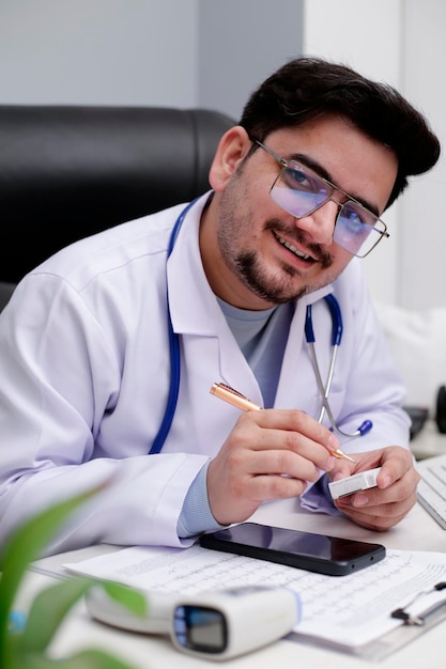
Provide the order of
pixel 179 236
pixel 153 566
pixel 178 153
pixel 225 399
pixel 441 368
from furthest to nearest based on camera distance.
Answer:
pixel 441 368 > pixel 178 153 > pixel 179 236 > pixel 225 399 > pixel 153 566

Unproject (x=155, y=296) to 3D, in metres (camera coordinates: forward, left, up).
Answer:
(1.23, 0.10, 0.06)

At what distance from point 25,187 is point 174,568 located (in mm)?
833

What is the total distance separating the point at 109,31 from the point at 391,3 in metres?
0.99

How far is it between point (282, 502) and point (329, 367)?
27 centimetres

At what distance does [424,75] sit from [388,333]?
3.53 ft

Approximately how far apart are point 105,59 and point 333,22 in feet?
2.34

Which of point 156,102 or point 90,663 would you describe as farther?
point 156,102

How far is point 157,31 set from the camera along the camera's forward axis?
2.50m

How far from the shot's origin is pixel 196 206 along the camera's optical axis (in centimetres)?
138

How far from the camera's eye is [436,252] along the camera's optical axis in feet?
9.25

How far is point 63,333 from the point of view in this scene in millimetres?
1141

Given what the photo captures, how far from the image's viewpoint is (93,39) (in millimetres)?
2340

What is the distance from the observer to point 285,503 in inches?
47.5

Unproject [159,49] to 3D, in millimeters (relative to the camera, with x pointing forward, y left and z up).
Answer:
(2521, 192, 866)

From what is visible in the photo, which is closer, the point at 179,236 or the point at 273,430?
the point at 273,430

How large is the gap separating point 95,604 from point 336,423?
2.87 feet

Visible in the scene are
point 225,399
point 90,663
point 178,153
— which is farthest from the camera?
point 178,153

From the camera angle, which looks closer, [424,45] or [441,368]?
[441,368]

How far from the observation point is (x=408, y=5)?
2.79 meters

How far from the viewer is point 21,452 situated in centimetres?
107

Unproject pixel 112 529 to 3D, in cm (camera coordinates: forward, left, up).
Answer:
(98, 13, -23)

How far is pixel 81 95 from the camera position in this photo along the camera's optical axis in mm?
2330
